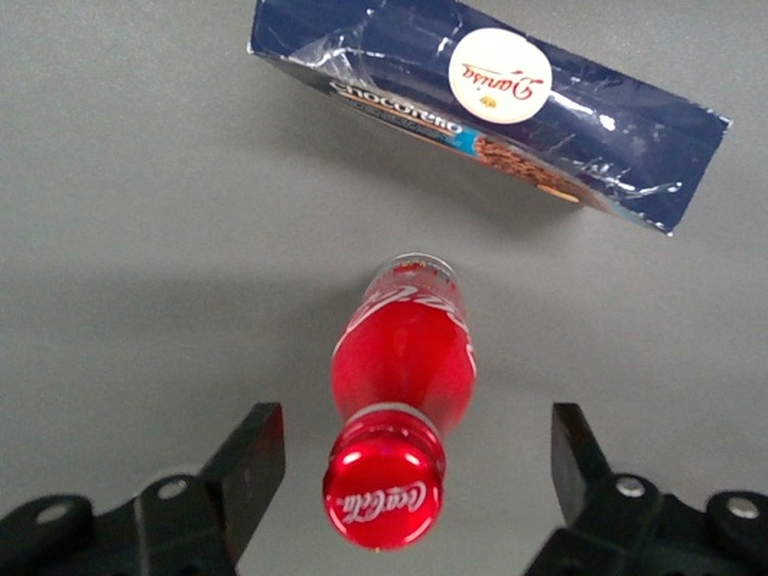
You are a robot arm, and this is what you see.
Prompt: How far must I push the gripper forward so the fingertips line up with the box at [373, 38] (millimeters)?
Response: 31 mm

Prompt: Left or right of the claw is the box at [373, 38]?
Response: left

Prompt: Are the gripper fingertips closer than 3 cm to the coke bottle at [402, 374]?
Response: yes

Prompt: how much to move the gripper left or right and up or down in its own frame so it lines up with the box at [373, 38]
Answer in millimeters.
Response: left: 13 mm, up: 110 mm

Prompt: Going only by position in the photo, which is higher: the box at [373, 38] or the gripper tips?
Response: the box at [373, 38]

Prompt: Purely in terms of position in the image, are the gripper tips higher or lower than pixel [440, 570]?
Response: higher

